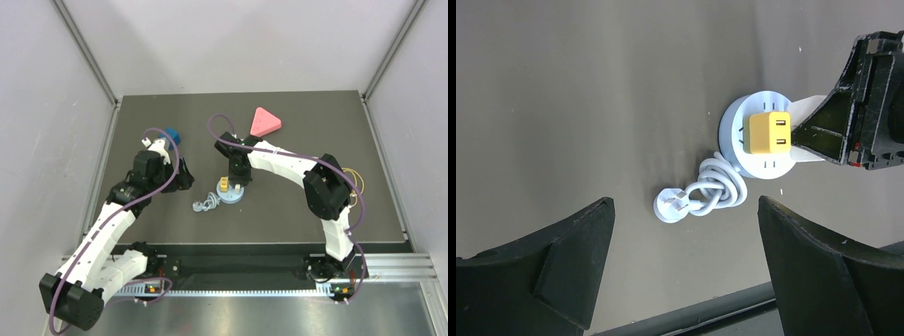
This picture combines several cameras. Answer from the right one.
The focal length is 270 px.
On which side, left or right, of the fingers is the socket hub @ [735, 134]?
right
